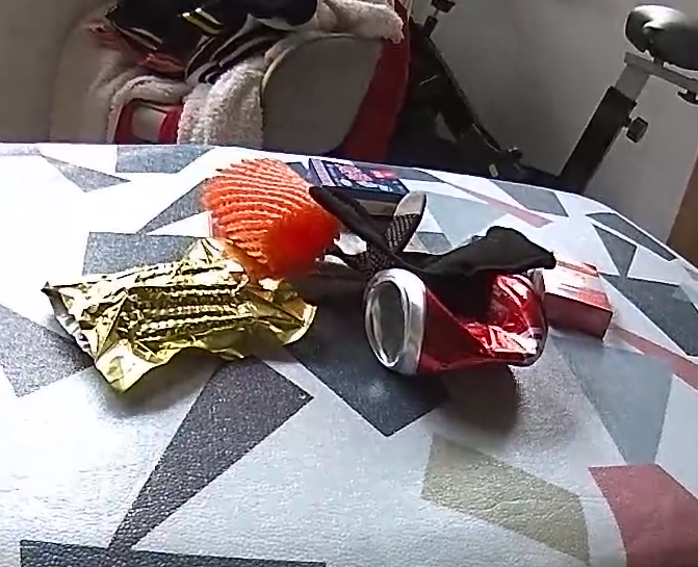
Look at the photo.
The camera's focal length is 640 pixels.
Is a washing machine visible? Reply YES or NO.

NO

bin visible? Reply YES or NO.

NO

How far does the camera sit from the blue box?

Looking through the camera, the blue box is about 57.1 centimetres away.

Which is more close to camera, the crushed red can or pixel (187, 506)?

Comparing the crushed red can with pixel (187, 506), the nearer to the camera is pixel (187, 506).

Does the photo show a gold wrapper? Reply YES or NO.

YES

